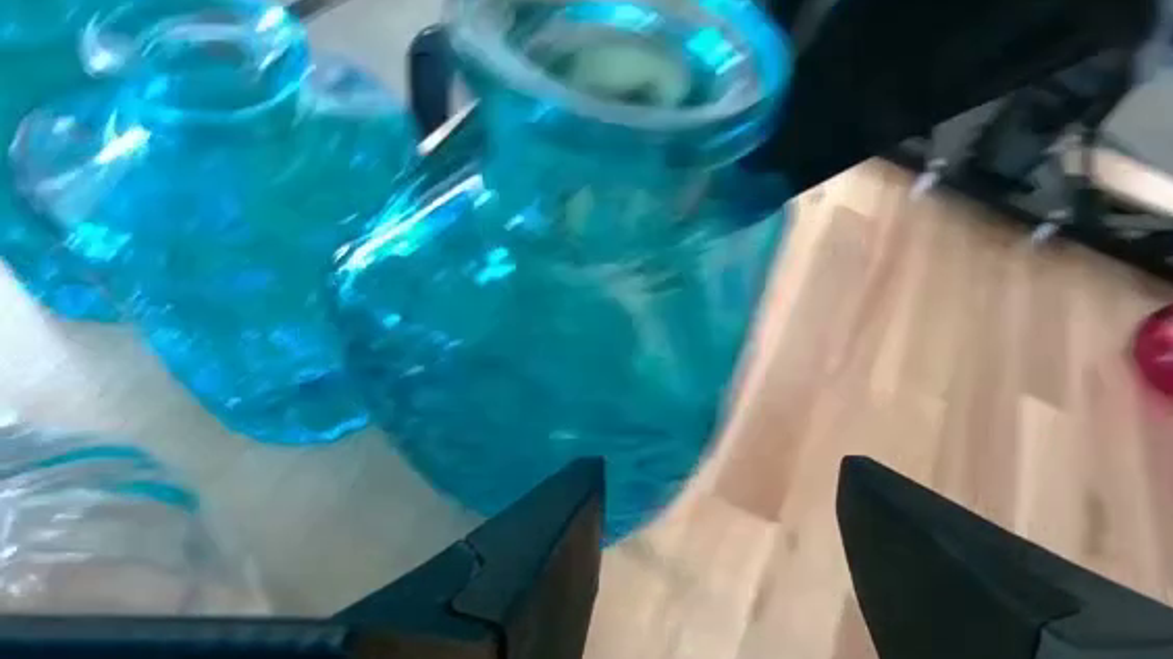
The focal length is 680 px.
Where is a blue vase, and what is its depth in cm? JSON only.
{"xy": [215, 167], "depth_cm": 12.2}
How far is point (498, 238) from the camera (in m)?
0.098
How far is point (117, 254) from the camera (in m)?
0.125
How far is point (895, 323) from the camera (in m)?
0.471
